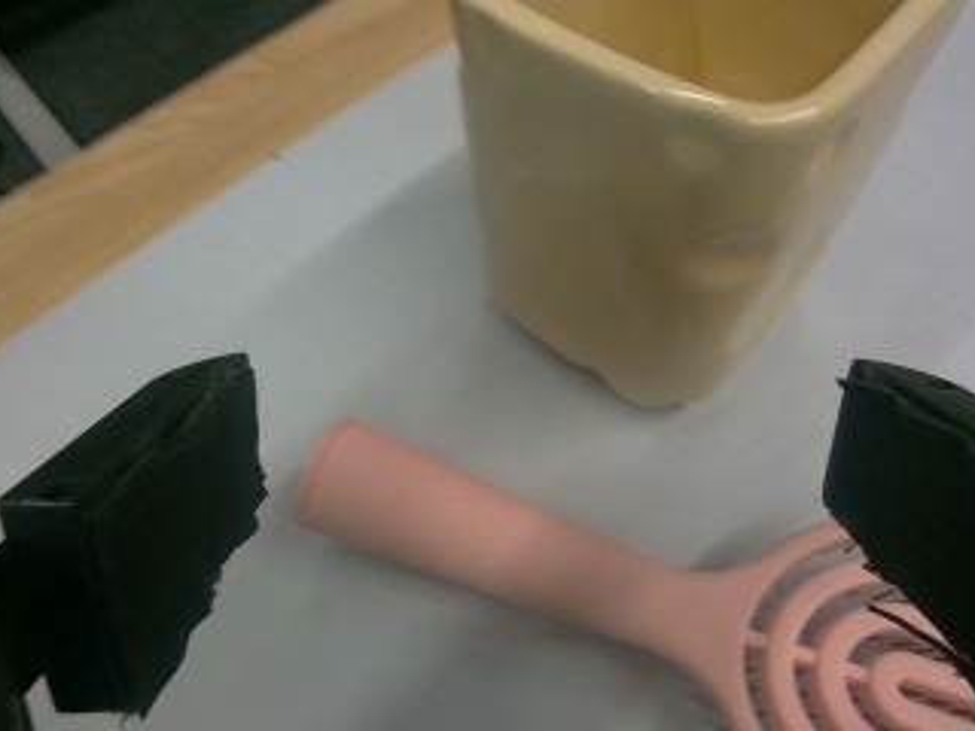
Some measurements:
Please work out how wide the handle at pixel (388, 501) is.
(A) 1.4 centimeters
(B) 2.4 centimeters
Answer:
B
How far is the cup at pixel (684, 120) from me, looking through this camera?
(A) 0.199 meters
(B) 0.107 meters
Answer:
B
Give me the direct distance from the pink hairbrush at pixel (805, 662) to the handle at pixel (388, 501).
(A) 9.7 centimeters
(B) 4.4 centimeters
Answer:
A
